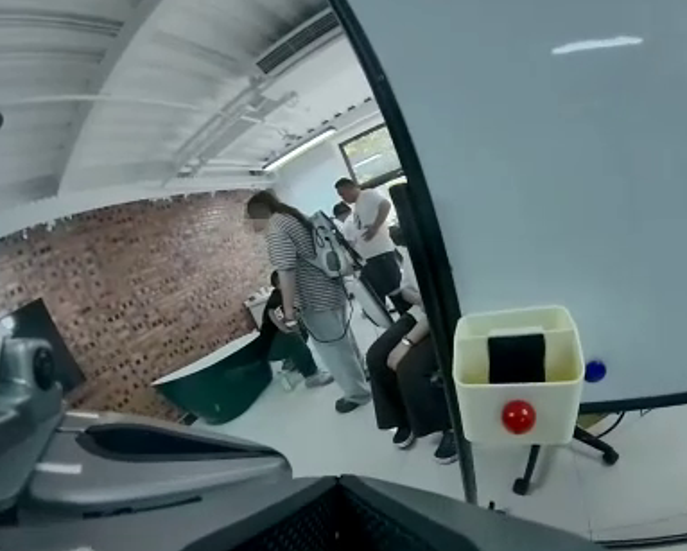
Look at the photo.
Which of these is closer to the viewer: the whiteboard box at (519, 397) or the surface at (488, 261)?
whiteboard box at (519, 397)

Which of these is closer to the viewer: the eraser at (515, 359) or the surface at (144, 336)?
eraser at (515, 359)

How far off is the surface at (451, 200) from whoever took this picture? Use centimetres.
28

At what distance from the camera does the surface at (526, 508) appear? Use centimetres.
66

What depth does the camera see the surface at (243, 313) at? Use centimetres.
354

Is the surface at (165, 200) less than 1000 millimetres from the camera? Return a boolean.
false

